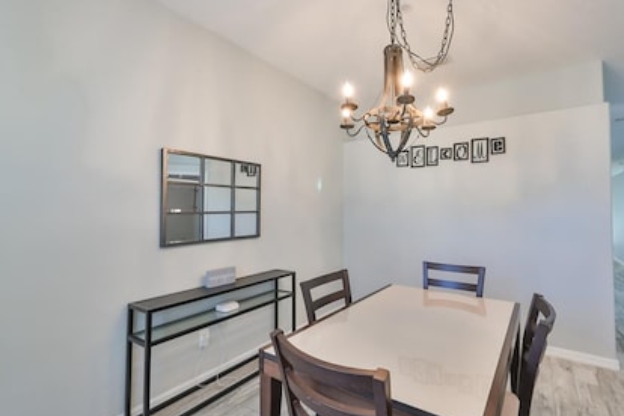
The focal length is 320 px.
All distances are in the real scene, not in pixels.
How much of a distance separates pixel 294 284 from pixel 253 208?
0.85m

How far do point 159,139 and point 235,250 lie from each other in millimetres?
1095

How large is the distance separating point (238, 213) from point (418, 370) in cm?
211

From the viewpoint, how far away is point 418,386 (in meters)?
1.07

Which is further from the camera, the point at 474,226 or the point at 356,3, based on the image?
the point at 474,226

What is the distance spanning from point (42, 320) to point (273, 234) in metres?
1.76

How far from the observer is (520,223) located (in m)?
2.93

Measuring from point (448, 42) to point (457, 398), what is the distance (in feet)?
8.74

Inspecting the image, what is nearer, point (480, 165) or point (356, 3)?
point (356, 3)

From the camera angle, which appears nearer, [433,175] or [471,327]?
[471,327]

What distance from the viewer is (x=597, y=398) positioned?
2112 mm

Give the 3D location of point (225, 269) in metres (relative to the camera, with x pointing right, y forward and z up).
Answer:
(-0.67, 2.71, -0.49)

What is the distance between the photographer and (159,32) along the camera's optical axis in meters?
2.38

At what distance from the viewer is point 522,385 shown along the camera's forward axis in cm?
118

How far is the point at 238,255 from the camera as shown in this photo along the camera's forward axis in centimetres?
294

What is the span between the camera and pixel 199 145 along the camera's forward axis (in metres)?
2.62

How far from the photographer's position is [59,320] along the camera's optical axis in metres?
1.97

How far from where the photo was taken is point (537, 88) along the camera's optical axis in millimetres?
2975

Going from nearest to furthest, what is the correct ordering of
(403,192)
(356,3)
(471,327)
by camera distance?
(471,327) → (356,3) → (403,192)

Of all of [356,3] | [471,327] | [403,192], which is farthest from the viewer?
[403,192]

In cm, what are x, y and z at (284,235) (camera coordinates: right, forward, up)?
(-25, 339, -28)

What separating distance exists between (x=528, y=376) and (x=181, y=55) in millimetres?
2893

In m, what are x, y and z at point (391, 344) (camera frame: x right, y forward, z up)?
(0.38, 1.43, -0.62)
